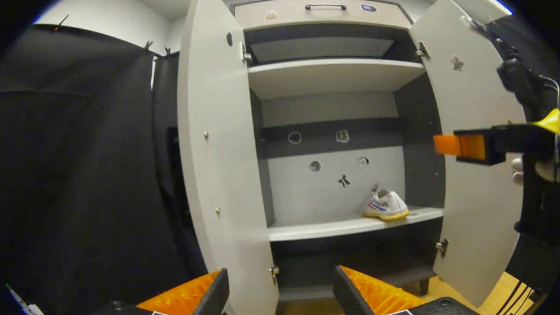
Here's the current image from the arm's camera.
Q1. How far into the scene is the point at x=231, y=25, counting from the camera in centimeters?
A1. About 38.0 cm

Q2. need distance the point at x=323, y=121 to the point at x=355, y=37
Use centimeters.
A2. About 34.6 cm

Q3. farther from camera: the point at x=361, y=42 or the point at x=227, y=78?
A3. The point at x=361, y=42

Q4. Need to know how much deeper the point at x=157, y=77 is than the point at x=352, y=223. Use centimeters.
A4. About 47.5 cm

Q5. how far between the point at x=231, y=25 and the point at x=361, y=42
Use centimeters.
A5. About 42.8 cm

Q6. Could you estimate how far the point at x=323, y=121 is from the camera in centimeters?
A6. About 65.3 cm

